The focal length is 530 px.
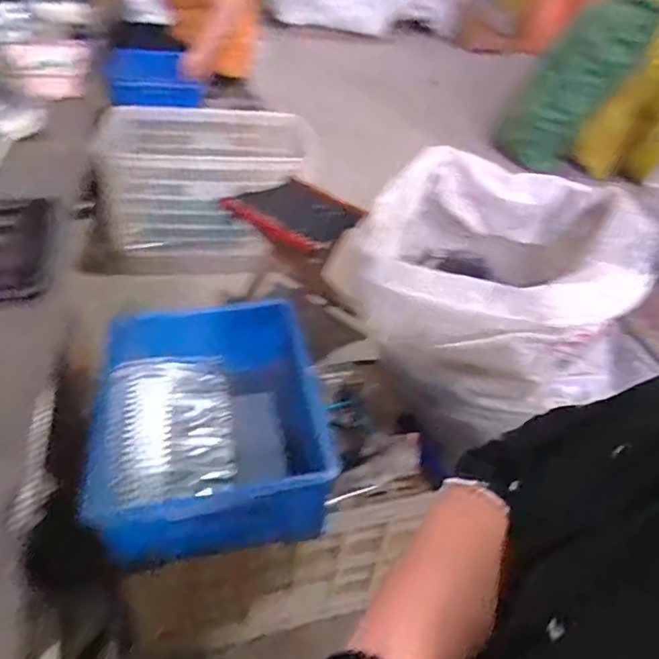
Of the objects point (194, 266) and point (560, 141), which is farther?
point (560, 141)

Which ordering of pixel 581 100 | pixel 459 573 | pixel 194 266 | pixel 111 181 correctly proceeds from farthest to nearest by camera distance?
pixel 581 100 → pixel 194 266 → pixel 111 181 → pixel 459 573

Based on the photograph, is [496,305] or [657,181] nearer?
[496,305]

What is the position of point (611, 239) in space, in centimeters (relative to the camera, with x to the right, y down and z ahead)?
(35.4, -11.2, 66.4)

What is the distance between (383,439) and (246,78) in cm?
241.9

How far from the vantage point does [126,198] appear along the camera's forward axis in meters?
1.589

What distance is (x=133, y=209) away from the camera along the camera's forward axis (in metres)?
1.615

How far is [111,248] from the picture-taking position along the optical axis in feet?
5.599

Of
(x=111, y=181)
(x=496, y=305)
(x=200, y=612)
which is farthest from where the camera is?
(x=111, y=181)

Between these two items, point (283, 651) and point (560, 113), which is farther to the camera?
point (560, 113)

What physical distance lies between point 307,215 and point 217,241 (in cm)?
41.2

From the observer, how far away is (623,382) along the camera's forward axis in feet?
2.669

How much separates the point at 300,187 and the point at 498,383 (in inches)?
35.13

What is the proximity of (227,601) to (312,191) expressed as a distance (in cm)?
97.2

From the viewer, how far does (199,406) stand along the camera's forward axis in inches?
30.75

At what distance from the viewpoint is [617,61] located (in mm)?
2212

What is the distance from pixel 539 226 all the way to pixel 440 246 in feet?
0.636

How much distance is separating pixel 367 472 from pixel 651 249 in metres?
0.460

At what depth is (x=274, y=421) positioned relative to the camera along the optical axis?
0.811m

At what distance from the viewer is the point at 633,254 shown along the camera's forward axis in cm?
64.5

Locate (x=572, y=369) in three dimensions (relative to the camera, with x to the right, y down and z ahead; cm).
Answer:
(32.1, 5.3, 70.0)

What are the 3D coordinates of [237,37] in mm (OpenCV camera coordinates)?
(-428, -1356, 2456)

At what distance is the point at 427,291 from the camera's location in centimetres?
62.9
